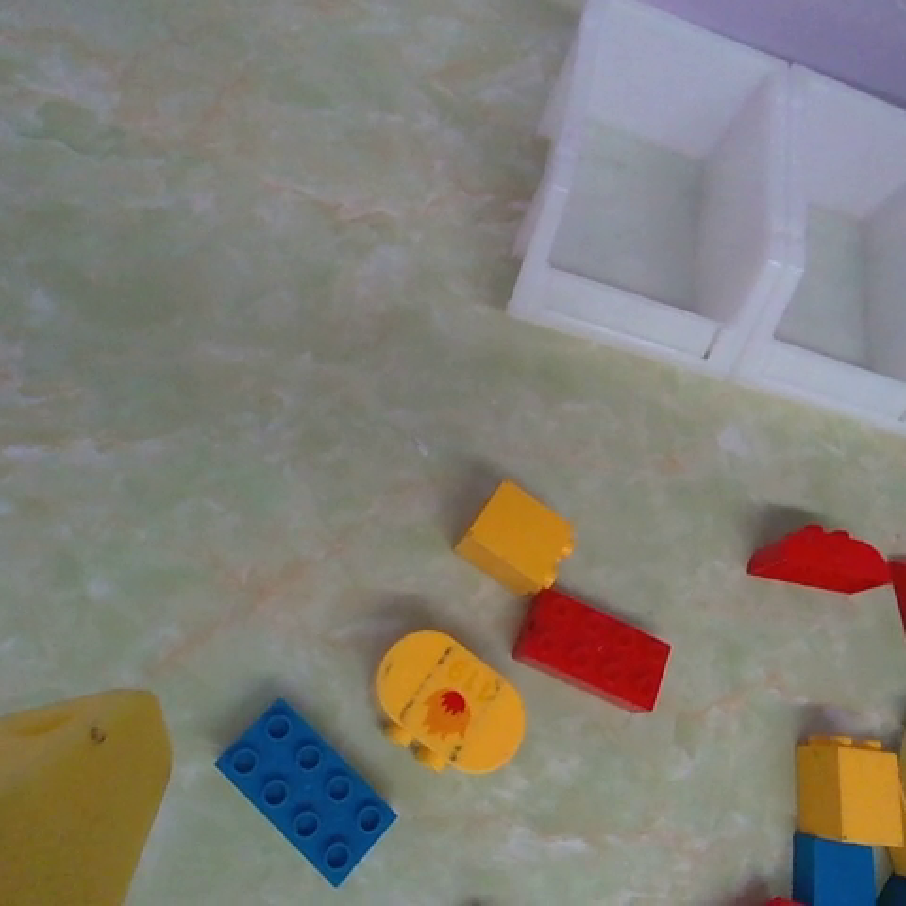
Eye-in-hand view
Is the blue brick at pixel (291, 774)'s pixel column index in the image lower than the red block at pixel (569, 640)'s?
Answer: yes
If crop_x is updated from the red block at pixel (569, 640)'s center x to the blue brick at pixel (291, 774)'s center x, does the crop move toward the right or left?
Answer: left
